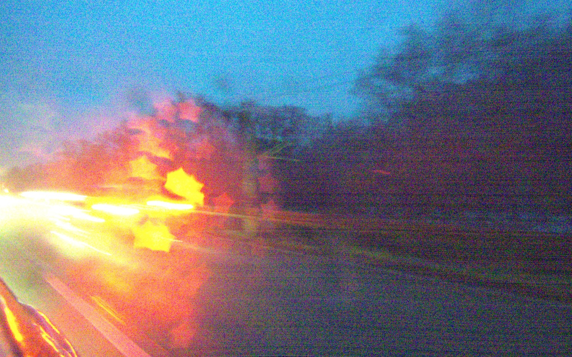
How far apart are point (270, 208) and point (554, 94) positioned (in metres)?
27.7

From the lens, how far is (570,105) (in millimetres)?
26971

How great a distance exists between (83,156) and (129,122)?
2204 centimetres

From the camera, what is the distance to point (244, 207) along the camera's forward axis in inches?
324

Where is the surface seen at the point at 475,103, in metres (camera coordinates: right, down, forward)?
(11.43, -4.23, 17.55)

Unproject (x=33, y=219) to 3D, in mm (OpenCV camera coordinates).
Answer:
(-10553, 1720, 12642)

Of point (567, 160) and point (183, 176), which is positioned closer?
point (567, 160)

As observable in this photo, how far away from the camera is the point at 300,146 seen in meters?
54.0

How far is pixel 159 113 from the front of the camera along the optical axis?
173ft

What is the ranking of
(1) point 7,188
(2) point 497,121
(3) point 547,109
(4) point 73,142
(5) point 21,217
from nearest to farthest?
(5) point 21,217
(2) point 497,121
(3) point 547,109
(1) point 7,188
(4) point 73,142

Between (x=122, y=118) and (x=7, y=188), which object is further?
(x=122, y=118)

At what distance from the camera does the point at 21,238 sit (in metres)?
8.24

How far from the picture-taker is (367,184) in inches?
942

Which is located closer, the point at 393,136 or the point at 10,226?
the point at 10,226

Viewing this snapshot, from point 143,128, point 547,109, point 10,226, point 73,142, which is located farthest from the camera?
point 73,142

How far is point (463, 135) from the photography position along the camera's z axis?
23563 millimetres

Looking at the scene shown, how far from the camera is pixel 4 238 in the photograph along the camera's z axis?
8.22 metres

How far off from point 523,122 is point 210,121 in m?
45.5

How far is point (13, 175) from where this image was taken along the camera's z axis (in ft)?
216

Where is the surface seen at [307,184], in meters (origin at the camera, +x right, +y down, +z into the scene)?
(3.02, 0.78, 34.50)

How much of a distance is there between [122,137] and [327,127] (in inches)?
1546

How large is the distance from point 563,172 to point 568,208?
3544 millimetres

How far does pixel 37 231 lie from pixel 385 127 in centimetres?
3319
